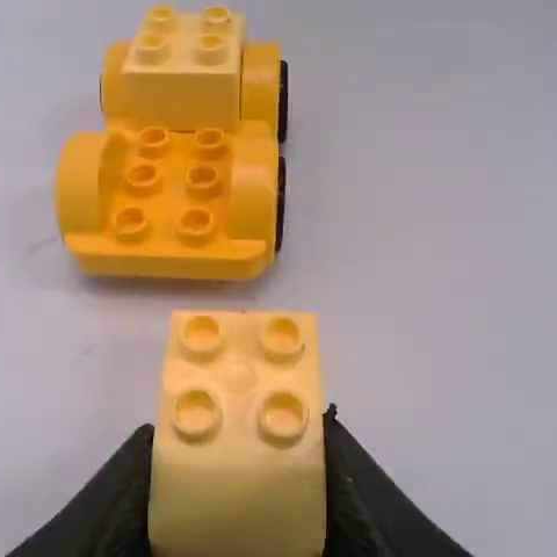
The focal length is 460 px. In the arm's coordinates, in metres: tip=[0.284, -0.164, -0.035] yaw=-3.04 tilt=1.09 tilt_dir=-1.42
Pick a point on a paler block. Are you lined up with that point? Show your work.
Paler block: pixel (183, 81)
Spot straight below the gripper: (239, 447)
Gap right in the picture ≈ -0.014 m
Gap up in the picture ≈ 0.091 m
Picture right, in the arm's axes = (cos(yaw), sin(yaw)) = (cos(-3.04), sin(-3.04)) = (-0.995, -0.101)
Picture up, in the arm's axes = (-sin(yaw), cos(yaw)) = (0.101, -0.995)
Move = gap right × picture right + gap up × picture up = -0.014 × (-0.995, -0.101) + 0.091 × (0.101, -0.995) = (0.023, -0.089) m
Goal = tip + move = (0.284, -0.164) + (0.023, -0.089) = (0.307, -0.253) m
Distance to move = √(0.023² + (-0.089)²) = 0.092 m
Lined up (within 0.02 m)? 0.092 ≥ 0.02, so no
